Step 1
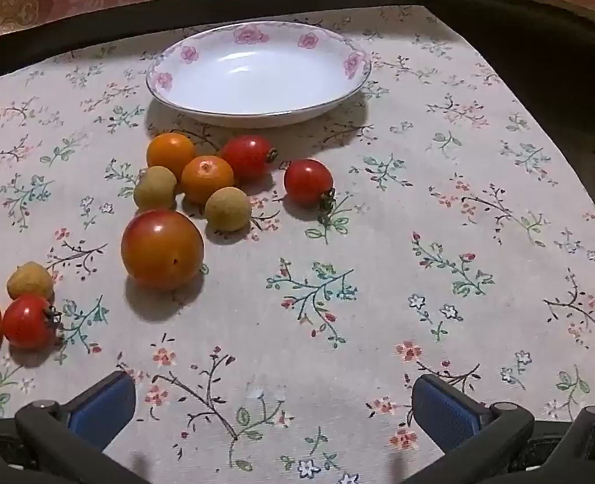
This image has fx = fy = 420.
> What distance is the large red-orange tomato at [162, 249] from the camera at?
The camera is 20.0 cm from the large red-orange tomato at [162, 249].
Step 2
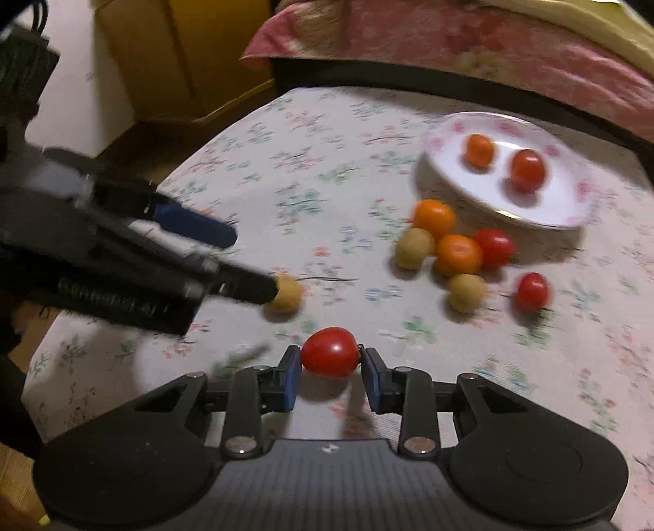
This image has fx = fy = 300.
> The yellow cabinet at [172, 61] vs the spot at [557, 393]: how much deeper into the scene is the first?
That's about 43.0 cm.
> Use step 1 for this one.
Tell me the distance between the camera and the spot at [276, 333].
That's 20.7 cm.
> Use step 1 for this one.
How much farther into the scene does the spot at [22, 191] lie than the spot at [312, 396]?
The spot at [22, 191] sits 8.4 cm further back.
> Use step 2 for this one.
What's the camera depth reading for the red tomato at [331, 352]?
About 13.6 cm.
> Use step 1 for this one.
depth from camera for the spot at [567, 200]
Around 27.4 cm.
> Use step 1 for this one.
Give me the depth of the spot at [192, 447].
About 16.6 cm.
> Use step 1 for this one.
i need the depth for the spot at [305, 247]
Roughly 24.4 cm.
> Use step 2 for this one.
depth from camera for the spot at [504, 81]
Looks like 28.7 cm.
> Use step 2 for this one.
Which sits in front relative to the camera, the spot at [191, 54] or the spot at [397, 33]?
Looks like the spot at [397, 33].
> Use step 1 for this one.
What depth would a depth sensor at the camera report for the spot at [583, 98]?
Looks like 51.7 cm.
